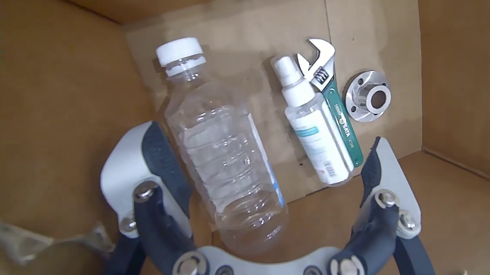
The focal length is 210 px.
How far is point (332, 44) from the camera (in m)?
0.187
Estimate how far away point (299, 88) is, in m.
0.179
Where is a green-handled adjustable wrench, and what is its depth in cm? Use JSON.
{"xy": [319, 73], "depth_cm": 18.8}
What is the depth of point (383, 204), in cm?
8.0
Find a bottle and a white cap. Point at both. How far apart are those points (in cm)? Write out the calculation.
Bottle: pixel (308, 113), depth ≈ 18.5 cm
White cap: pixel (298, 92), depth ≈ 18.0 cm
Offset across the image ≈ 2.0 cm
Depth offset = 18.5 - 18.0 = 0.5 cm
Straight-line distance = √(offset across the image² + depth offset²) = √(2.0² + 0.5²) = 2.1 cm
